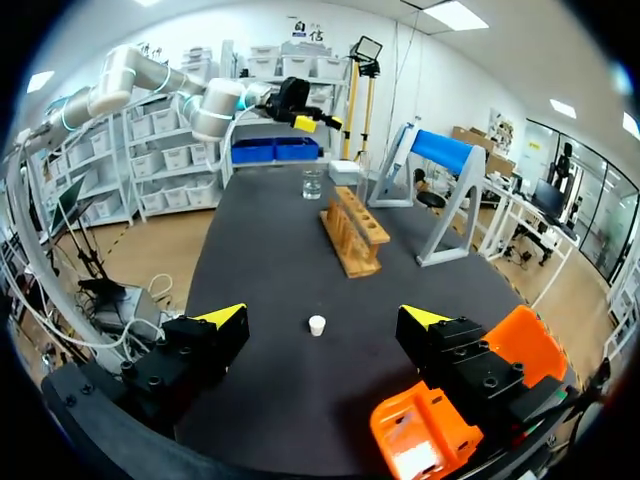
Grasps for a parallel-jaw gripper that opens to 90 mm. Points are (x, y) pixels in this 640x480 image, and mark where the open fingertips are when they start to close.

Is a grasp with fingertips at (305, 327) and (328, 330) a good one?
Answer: Yes

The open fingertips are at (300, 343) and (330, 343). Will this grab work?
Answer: No

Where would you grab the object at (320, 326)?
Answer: [[302, 328], [330, 330]]

